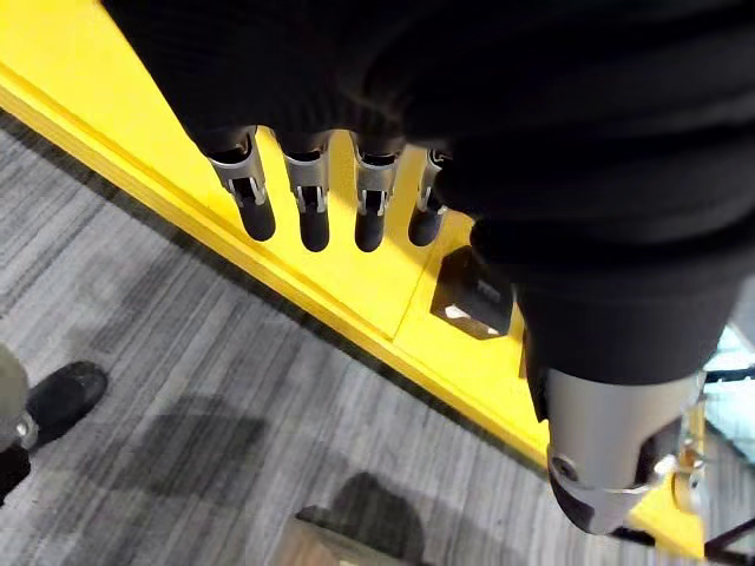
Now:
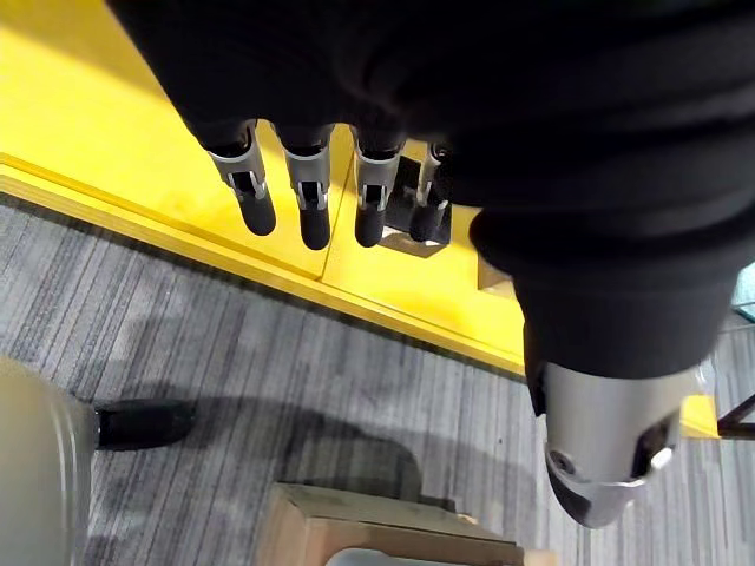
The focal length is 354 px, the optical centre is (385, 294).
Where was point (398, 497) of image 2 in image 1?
[400, 557]
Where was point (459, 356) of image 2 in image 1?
[477, 429]
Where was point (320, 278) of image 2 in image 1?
[391, 339]
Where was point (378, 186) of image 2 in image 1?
on the gripper
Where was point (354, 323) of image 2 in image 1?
[390, 377]
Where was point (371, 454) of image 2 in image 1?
[383, 509]
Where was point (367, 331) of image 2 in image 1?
[400, 388]
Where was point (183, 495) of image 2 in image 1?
[208, 512]
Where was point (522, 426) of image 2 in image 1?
[522, 512]
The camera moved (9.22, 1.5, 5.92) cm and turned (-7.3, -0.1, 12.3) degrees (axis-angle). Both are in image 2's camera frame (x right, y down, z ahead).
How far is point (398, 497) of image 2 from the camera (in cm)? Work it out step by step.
Same point in image 1: (400, 557)
Lens distortion: small
With the camera's turn undone = (400, 557) rotated by (7.3, 0.1, -12.3) degrees = (446, 485)
Disparity in x = 446 - 398 = 48 px
Pixels from centre = 446 - 385 = 61 px
Depth = (focal length × move right - pixels from centre × move ahead) / disparity = (354 × 9.22 - 61 × 5.92) / 48 = (3263.88 - 361.12) / 48 = 2902.76 / 48 = 60.5 cm
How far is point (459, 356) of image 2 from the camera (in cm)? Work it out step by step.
Same point in image 1: (477, 429)
Lens distortion: small
With the camera's turn undone = (477, 429) rotated by (7.3, 0.1, -12.3) degrees = (495, 358)
Disparity in x = 495 - 459 = 36 px
Pixels from centre = 495 - 385 = 110 px
Depth = (focal length × move right - pixels from centre × move ahead) / disparity = (354 × 9.22 - 110 × 5.92) / 36 = (3263.88 - 651.2) / 36 = 2612.68 / 36 = 72.6 cm
